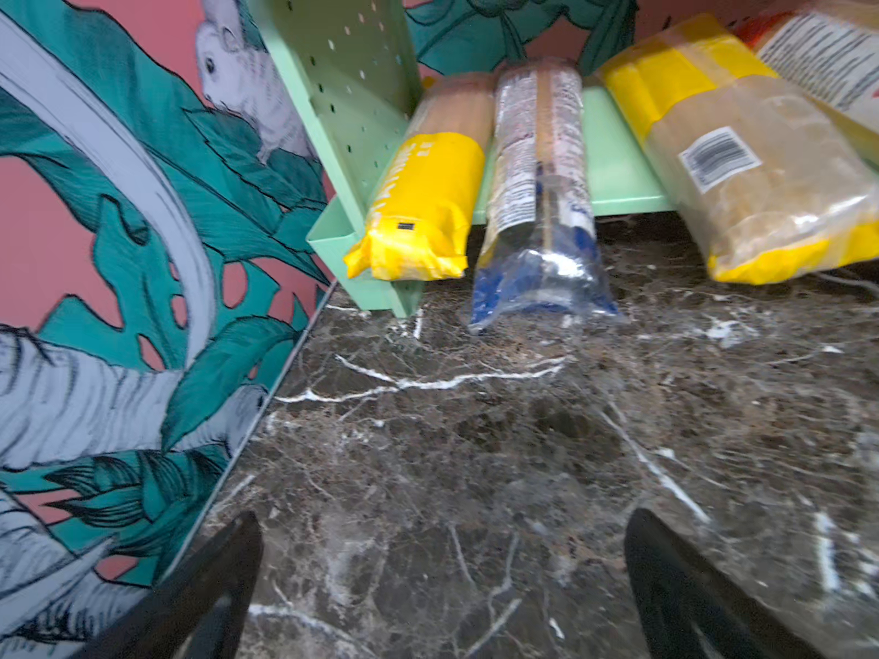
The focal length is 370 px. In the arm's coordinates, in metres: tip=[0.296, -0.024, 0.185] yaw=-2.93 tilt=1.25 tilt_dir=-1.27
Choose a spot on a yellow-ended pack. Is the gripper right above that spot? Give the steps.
Yellow-ended pack: at (419, 210)
Spot straight below the gripper: (512, 628)
Gap right in the picture ≈ -0.013 m
Gap up in the picture ≈ 0.167 m
Picture right, in the arm's axes = (cos(yaw), sin(yaw)) = (cos(-2.93), sin(-2.93)) = (-0.978, -0.210)
Picture up, in the arm's axes = (-sin(yaw), cos(yaw)) = (0.210, -0.978)
Move = gap right × picture right + gap up × picture up = -0.013 × (-0.978, -0.210) + 0.167 × (0.210, -0.978) = (0.048, -0.161) m
Target = tip + move = (0.296, -0.024) + (0.048, -0.161) = (0.344, -0.185) m
Distance to move = √(0.048² + (-0.161)²) = 0.168 m
Lined up (within 0.02 m)? 0.168 ≥ 0.02, so no
